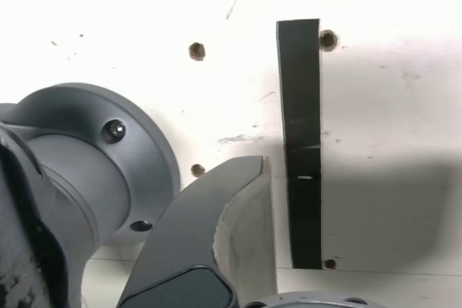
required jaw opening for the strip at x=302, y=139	0.019 m
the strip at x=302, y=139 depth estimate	0.182 m
